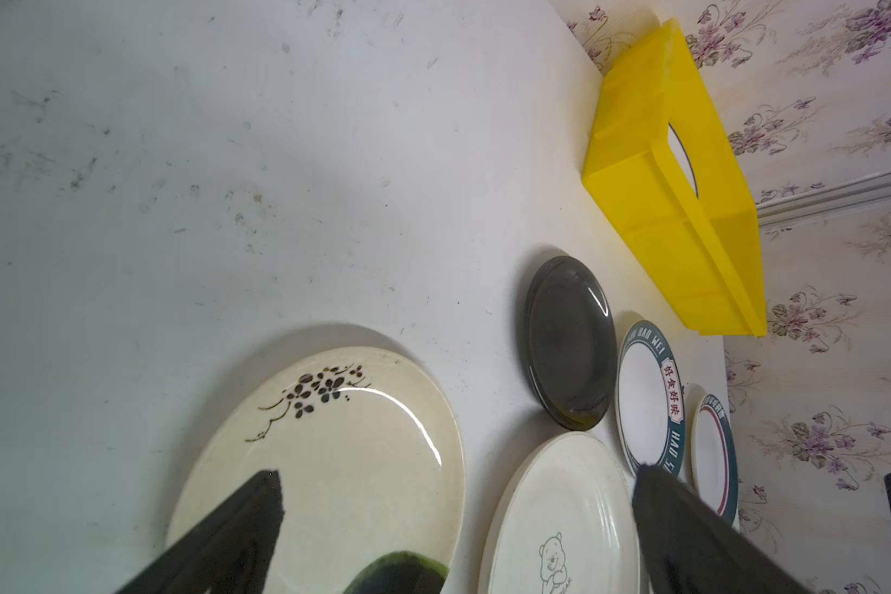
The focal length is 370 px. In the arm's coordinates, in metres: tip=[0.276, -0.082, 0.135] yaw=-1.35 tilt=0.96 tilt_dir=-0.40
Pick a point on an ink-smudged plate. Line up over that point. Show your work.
Ink-smudged plate: pixel (368, 459)
Spot straight below the gripper: (301, 440)
Gap right in the image ~ 0.039 m
Gap up in the image ~ -0.013 m
Image right, in the arm's axes = (cos(yaw), sin(yaw)) = (cos(-1.35), sin(-1.35)) = (0.219, -0.976)
Image up, in the arm's axes = (-sin(yaw), cos(yaw)) = (0.976, 0.219)
Move = gap right * image right + gap up * image up = 0.039 * (0.219, -0.976) + (-0.013) * (0.976, 0.219) = (-0.004, -0.041) m
Target = tip + move = (0.276, -0.082) + (-0.004, -0.041) = (0.272, -0.123) m
Distance to move = sqrt((-0.004)**2 + (-0.041)**2) = 0.041 m
Lined up before the move (within 0.02 m)? 0.041 >= 0.02, so no
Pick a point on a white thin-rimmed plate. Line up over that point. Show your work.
White thin-rimmed plate: pixel (560, 554)
Spot straight below the gripper: (301, 440)
Gap right in the image ~ 0.215 m
Gap up in the image ~ -0.100 m
Image right, in the arm's axes = (cos(yaw), sin(yaw)) = (cos(-1.35), sin(-1.35)) = (0.219, -0.976)
Image up, in the arm's axes = (-sin(yaw), cos(yaw)) = (0.976, 0.219)
Move = gap right * image right + gap up * image up = 0.215 * (0.219, -0.976) + (-0.100) * (0.976, 0.219) = (-0.051, -0.232) m
Target = tip + move = (0.276, -0.082) + (-0.051, -0.232) = (0.225, -0.314) m
Distance to move = sqrt((-0.051)**2 + (-0.232)**2) = 0.238 m
Lined up before the move (within 0.02 m)? 0.238 >= 0.02, so no
